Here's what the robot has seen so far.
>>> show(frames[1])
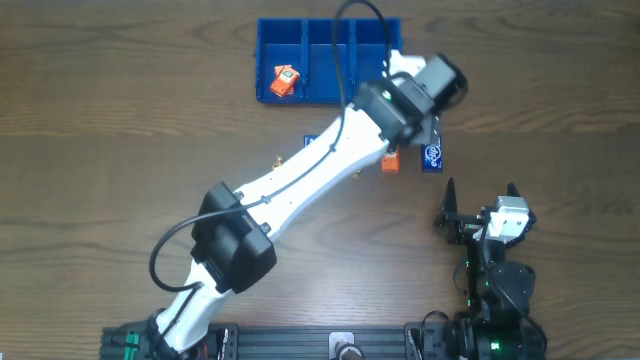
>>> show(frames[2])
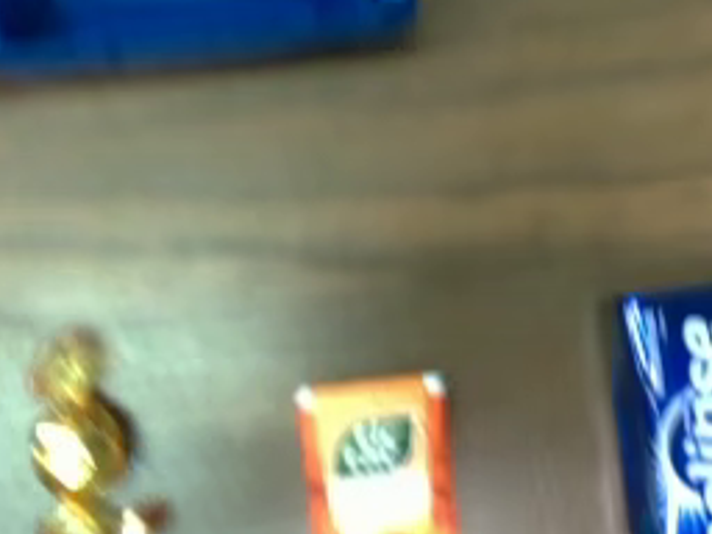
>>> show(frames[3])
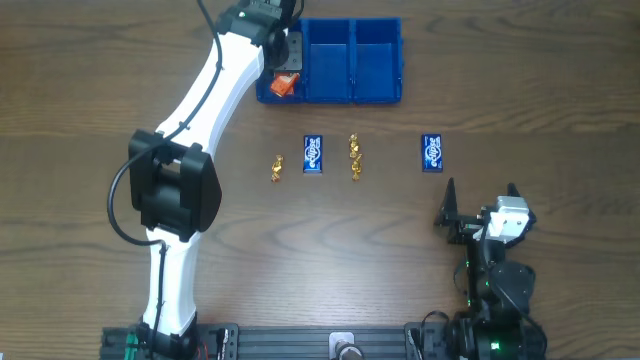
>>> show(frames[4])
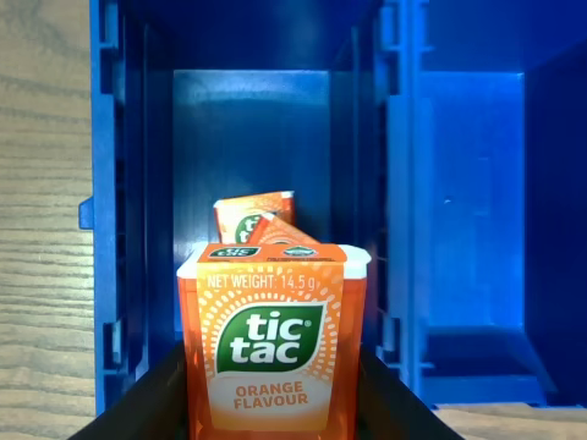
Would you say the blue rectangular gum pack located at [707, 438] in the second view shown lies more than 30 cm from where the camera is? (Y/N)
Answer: N
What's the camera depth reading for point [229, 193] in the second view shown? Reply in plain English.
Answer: Maybe 25.0 cm.
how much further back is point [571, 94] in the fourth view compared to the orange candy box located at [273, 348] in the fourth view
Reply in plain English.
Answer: Looks like 10.8 cm.
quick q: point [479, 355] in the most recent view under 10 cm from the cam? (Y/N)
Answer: N
